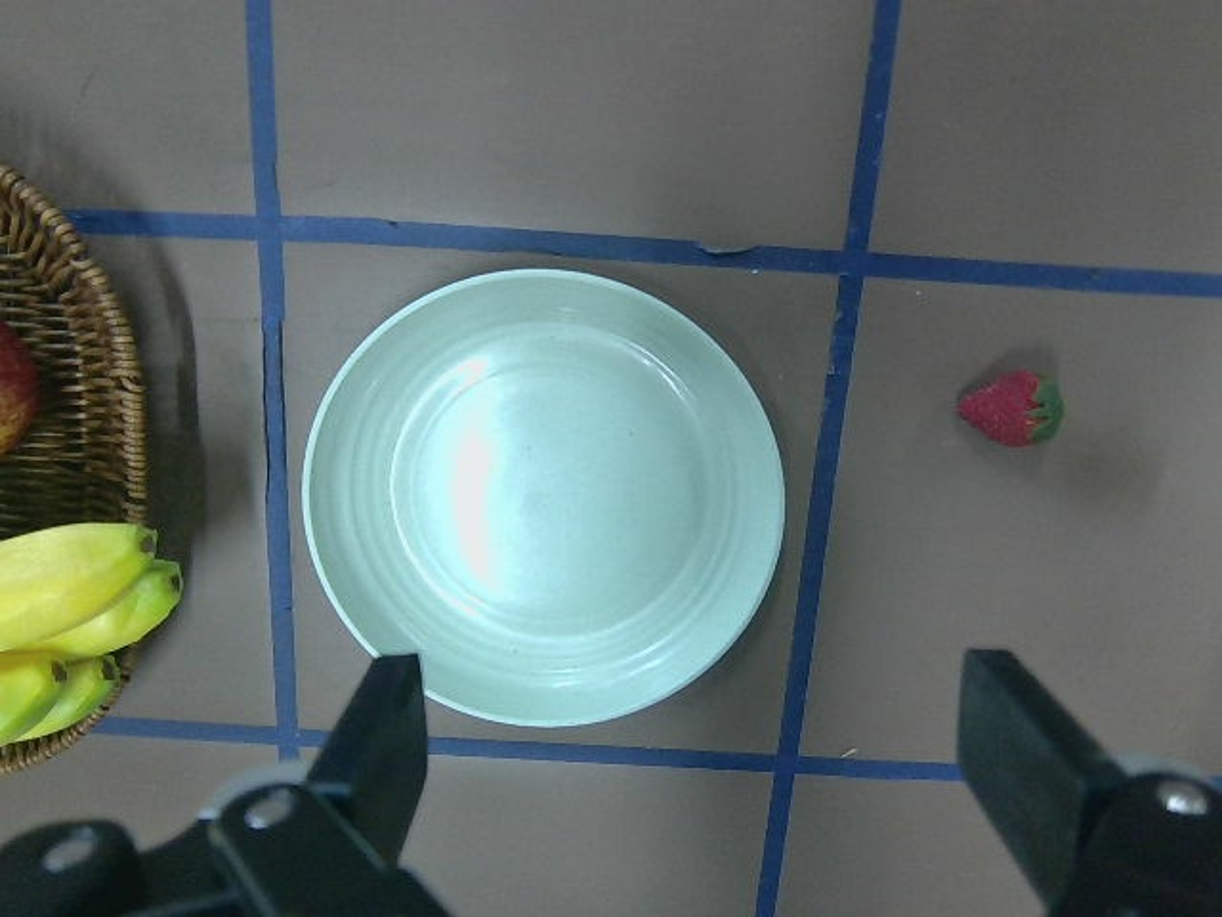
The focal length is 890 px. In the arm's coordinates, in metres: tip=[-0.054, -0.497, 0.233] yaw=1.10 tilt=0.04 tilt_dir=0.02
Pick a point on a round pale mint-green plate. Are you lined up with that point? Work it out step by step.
Round pale mint-green plate: pixel (545, 488)
Going straight down, the gripper lands at: (654, 420)
Error right in the picture: about -0.047 m
Error up in the picture: about -0.029 m
Picture right, in the arm's axes = (cos(yaw), sin(yaw)) = (cos(1.10), sin(1.10)) = (0.454, 0.891)
Picture up, in the arm's axes = (-sin(yaw), cos(yaw)) = (-0.891, 0.454)
Move = error right * picture right + error up * picture up = -0.047 * (0.454, 0.891) + (-0.029) * (-0.891, 0.454) = (0.005, -0.055) m
Goal = tip + move = (-0.054, -0.497) + (0.005, -0.055) = (-0.049, -0.552) m
Length of the move = sqrt(0.005^2 + (-0.055)^2) = 0.055 m
Lined up (within 0.02 m)? 0.055 >= 0.02, so no
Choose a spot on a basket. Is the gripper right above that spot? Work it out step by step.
Basket: pixel (79, 469)
Going straight down, the gripper lands at: (654, 420)
Error right in the picture: about -0.246 m
Error up in the picture: about -0.017 m
Picture right, in the arm's axes = (cos(yaw), sin(yaw)) = (cos(1.10), sin(1.10)) = (0.454, 0.891)
Picture up, in the arm's axes = (-sin(yaw), cos(yaw)) = (-0.891, 0.454)
Move = error right * picture right + error up * picture up = -0.246 * (0.454, 0.891) + (-0.017) * (-0.891, 0.454) = (-0.097, -0.227) m
Goal = tip + move = (-0.054, -0.497) + (-0.097, -0.227) = (-0.151, -0.724) m
Length of the move = sqrt((-0.097)^2 + (-0.227)^2) = 0.247 m
Lined up (within 0.02 m)? 0.247 >= 0.02, so no
